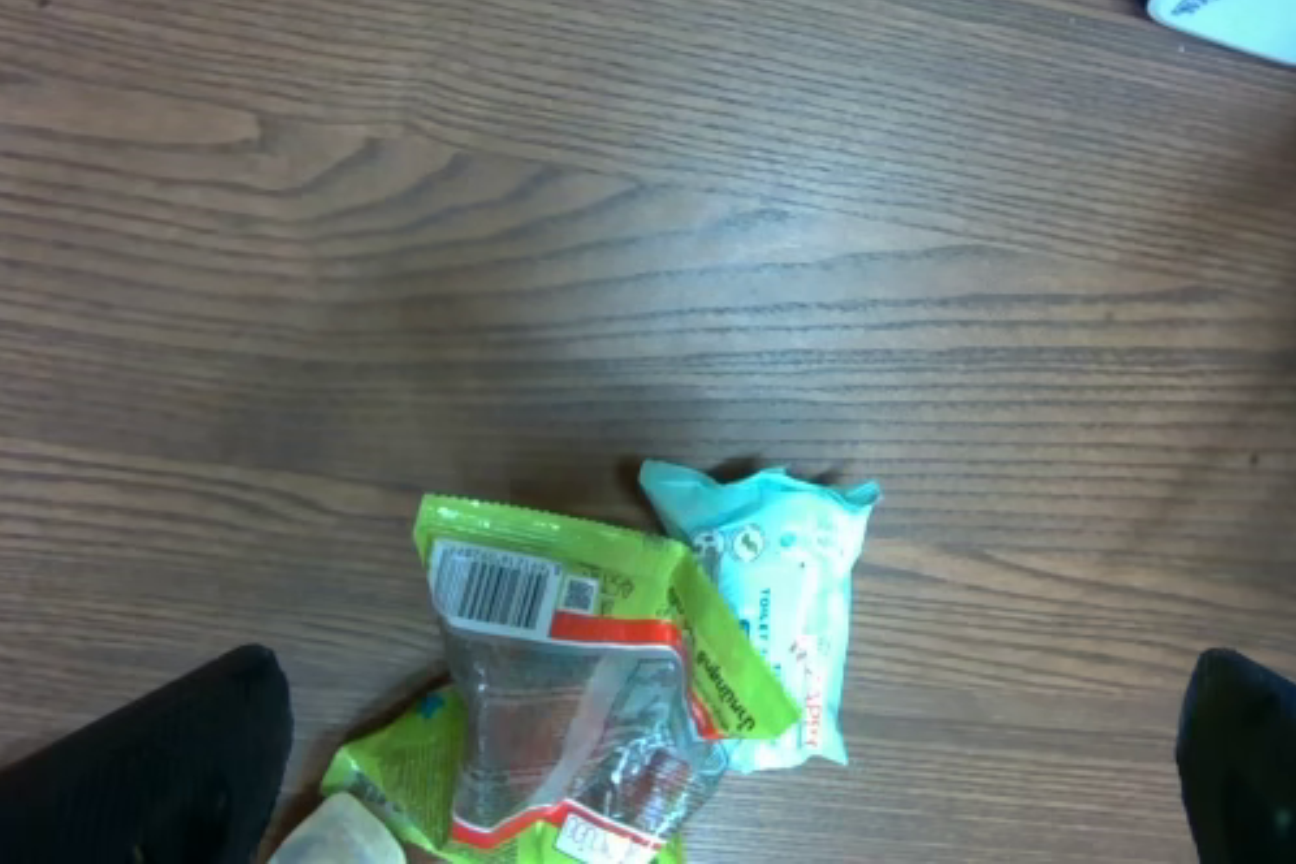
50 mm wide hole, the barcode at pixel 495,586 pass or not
yes
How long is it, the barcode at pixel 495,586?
35 mm
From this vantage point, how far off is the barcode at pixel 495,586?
245 mm
